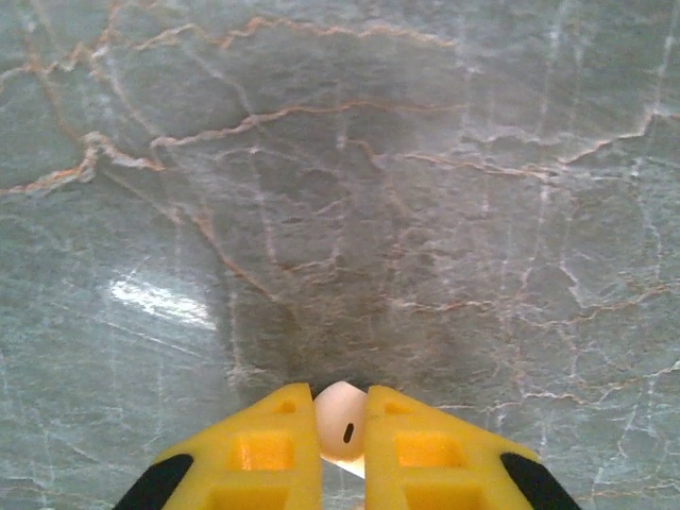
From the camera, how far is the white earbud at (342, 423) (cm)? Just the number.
9.0
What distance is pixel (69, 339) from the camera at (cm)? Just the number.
8.8
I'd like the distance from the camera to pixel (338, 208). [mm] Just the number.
82
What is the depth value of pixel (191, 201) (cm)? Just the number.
8.0
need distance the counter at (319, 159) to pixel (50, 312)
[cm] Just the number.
6.4
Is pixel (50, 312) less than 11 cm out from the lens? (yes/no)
yes
